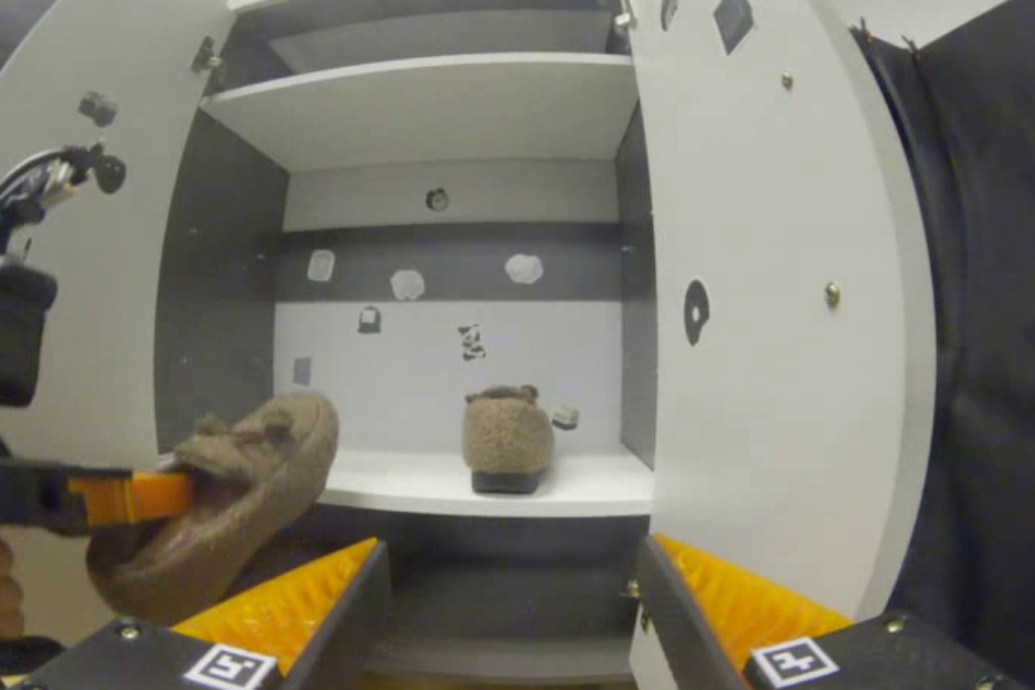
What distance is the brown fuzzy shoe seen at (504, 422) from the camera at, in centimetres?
38.6 centimetres
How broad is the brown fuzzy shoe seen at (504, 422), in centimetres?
7.5 centimetres
